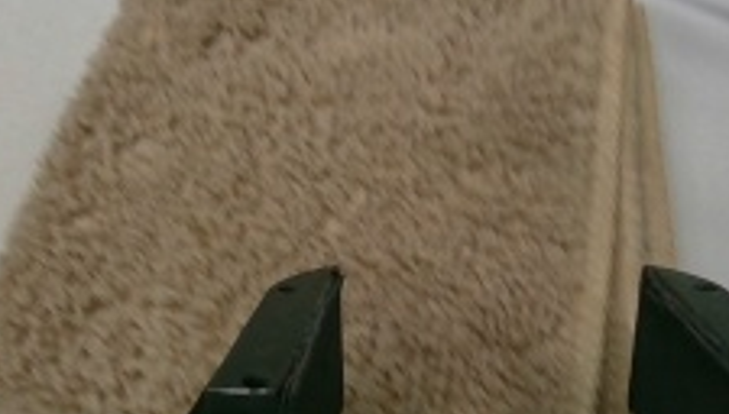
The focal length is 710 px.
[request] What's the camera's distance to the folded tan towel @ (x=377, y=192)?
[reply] Somewhere near 13.6 centimetres.
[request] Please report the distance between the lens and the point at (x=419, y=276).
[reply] It's 11.8 centimetres away.
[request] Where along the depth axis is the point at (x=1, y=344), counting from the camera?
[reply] The camera is 14.3 centimetres from the point at (x=1, y=344).
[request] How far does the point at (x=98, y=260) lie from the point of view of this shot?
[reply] Depth: 15.0 centimetres.
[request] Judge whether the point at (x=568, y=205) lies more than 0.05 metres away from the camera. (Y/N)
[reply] Y
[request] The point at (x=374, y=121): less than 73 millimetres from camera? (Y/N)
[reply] N
